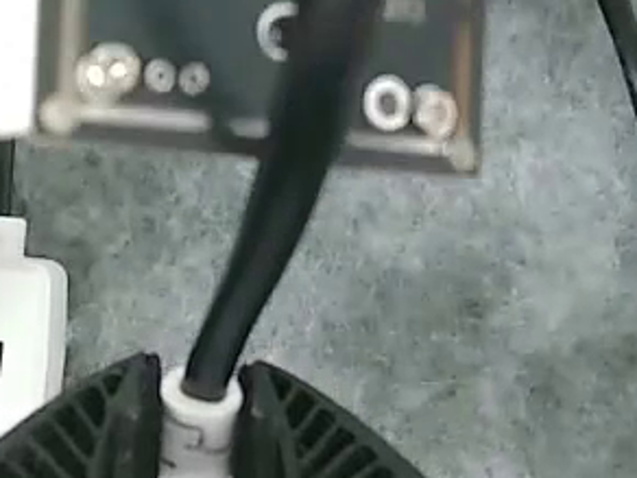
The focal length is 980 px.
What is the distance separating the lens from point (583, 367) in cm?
20.3

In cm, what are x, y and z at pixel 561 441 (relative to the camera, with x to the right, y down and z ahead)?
(4.9, 4.1, 20.3)

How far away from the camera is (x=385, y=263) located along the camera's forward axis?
20.0 cm

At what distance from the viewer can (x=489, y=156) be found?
0.665ft

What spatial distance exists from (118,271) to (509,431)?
85 millimetres

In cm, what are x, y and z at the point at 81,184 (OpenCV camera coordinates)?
(-4.8, -1.1, 19.5)

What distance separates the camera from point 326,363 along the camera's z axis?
0.199 meters

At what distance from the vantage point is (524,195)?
20.3 centimetres

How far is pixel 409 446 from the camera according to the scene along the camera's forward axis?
0.657 ft

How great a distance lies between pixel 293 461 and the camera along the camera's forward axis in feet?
0.357

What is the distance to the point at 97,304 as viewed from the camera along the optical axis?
0.639 ft

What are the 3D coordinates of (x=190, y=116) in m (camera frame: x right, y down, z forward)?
(-0.013, -0.012, 0.097)

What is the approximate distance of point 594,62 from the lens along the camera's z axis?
20.5 centimetres
